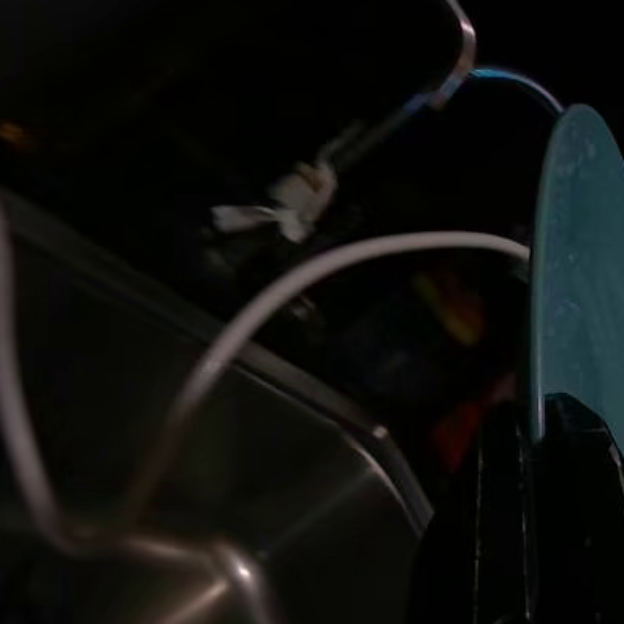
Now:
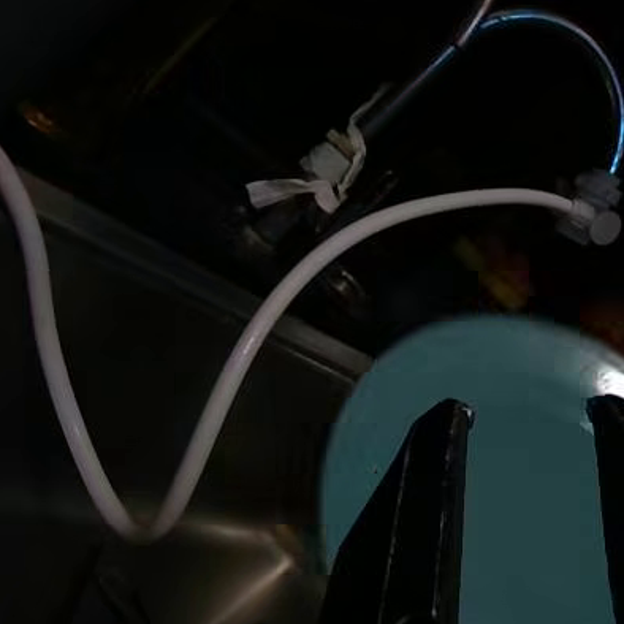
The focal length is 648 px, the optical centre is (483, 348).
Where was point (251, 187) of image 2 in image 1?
[216, 211]
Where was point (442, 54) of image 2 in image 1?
[416, 100]
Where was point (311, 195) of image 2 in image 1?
[276, 224]
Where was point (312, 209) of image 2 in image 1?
[277, 238]
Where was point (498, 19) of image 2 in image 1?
[470, 76]
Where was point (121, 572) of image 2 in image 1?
[50, 589]
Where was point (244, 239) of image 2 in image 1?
[207, 261]
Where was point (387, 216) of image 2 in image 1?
[352, 252]
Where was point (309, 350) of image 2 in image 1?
[263, 374]
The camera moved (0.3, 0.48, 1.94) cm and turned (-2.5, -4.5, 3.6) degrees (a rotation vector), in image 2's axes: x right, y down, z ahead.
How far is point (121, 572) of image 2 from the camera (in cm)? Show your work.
Same point in image 1: (50, 589)
Lens distortion: small
Corrected for the turn = (50, 589) rotated by (2.5, 4.5, -3.6) degrees = (140, 571)
Parallax in x = 140 - 121 = 19 px
Pixels from centre = 140 - 483 = -343 px
Depth = (focal length * move right - pixels from centre * move ahead) / parallax = (648 * 0.3 - (-343) * 1.94) / 19 = (194.4 - (-665.42)) / 19 = 859.82 / 19 = 45.3 cm
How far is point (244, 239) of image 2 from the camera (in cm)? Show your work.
Same point in image 1: (207, 261)
Lens distortion: small
Corrected for the turn = (207, 261) rotated by (2.5, 4.5, -3.6) degrees = (258, 251)
Parallax in x = 258 - 244 = 14 px
Pixels from centre = 258 - 483 = -225 px
Depth = (focal length * move right - pixels from centre * move ahead) / parallax = (648 * 0.3 - (-225) * 1.94) / 14 = (194.4 - (-436.5)) / 14 = 630.9 / 14 = 45.1 cm
